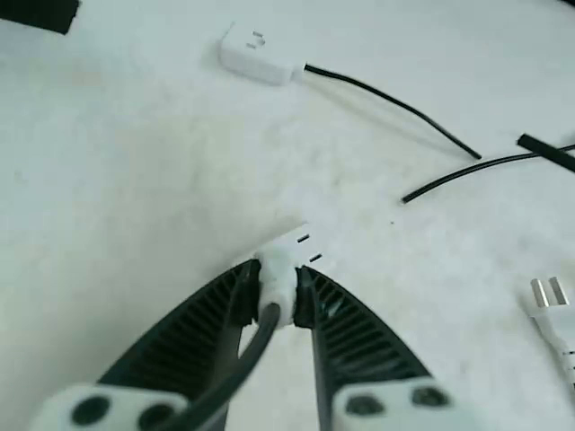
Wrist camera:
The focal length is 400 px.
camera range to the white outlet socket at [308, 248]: 8.8 in
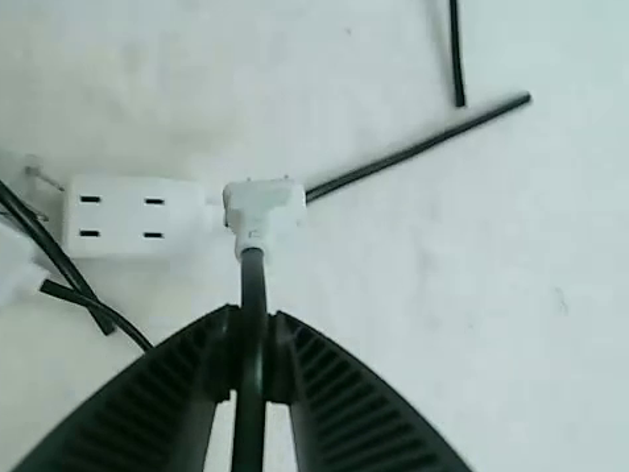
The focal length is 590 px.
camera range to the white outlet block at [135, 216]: 8.3 in
